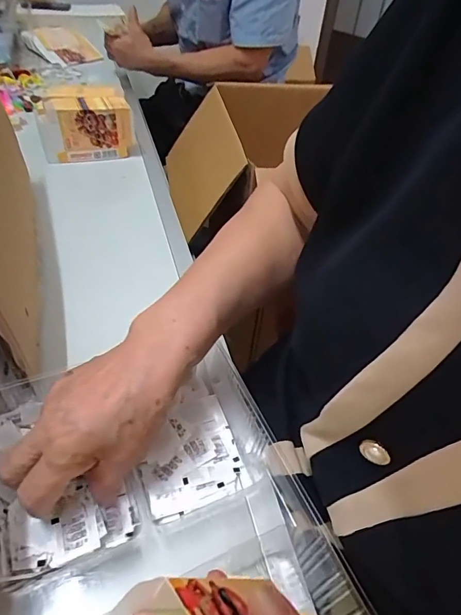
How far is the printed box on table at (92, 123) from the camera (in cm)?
71.0
